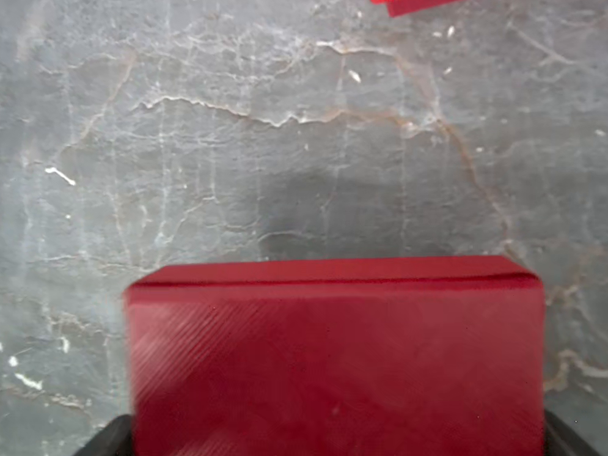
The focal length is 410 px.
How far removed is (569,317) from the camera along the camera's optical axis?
0.318 ft

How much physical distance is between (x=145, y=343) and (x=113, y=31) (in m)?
0.11

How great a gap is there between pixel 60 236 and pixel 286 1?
11.4 cm

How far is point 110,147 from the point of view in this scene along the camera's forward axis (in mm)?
149

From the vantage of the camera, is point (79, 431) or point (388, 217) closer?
point (388, 217)

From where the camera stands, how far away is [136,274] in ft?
0.48

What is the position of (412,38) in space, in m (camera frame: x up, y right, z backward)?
(0.049, 0.030, -0.108)

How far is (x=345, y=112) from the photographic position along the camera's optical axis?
117mm

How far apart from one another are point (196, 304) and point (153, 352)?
0.043ft

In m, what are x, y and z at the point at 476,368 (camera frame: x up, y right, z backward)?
(-0.025, 0.033, -0.078)

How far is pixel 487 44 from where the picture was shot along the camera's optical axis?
10.1cm

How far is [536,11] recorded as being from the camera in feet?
0.32

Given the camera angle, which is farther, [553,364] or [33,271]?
[33,271]

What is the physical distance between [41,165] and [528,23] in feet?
0.56

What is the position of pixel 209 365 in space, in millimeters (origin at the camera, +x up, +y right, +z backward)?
(-25, -18, -85)

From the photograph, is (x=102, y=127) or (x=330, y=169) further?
(x=102, y=127)

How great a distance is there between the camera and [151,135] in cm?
14.3

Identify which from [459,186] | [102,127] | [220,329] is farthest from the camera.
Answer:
[102,127]

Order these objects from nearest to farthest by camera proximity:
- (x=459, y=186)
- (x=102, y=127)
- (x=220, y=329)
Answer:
(x=220, y=329)
(x=459, y=186)
(x=102, y=127)

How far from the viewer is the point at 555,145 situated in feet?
0.32

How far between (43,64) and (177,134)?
0.223 ft

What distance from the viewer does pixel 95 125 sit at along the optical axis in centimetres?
15.2
